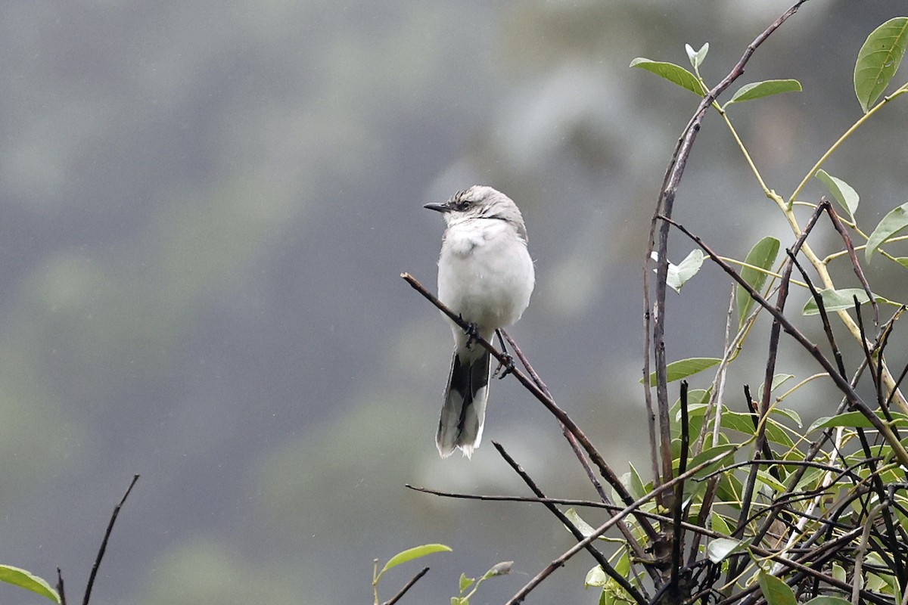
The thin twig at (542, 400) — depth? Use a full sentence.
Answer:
The estimated depth of the thin twig at (542, 400) from the camera is 116.6 cm.
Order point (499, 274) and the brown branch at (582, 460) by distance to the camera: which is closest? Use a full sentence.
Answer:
Of the two, point (499, 274) and the brown branch at (582, 460), the one nearest the camera is the brown branch at (582, 460).
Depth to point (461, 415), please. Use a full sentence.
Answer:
The distance between the lens and point (461, 415) is 175.2 cm.
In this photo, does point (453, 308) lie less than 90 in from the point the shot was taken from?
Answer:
Yep.
